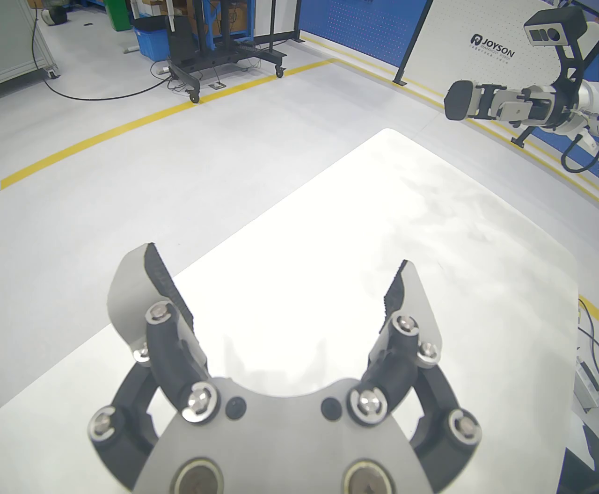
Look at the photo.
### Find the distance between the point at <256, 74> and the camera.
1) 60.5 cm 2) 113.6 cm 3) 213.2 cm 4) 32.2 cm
3

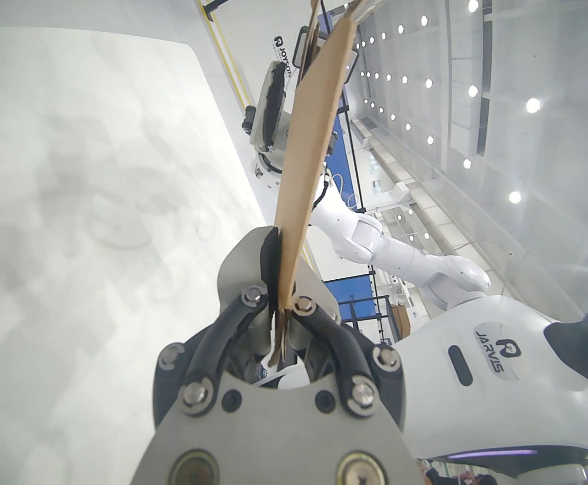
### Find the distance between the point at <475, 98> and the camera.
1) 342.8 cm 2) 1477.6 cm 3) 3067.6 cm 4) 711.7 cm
1

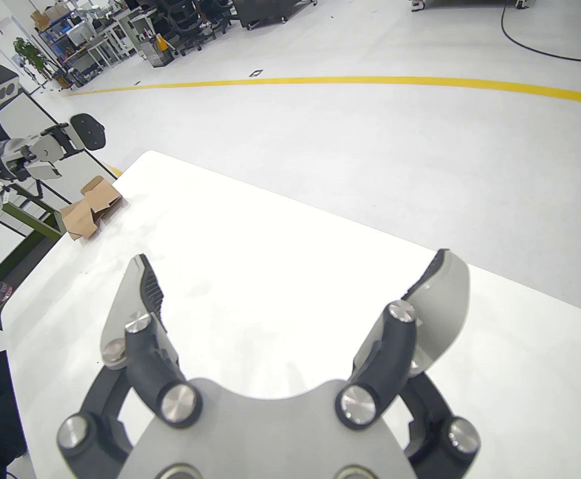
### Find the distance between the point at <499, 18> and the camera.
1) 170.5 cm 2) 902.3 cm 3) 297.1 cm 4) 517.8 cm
1

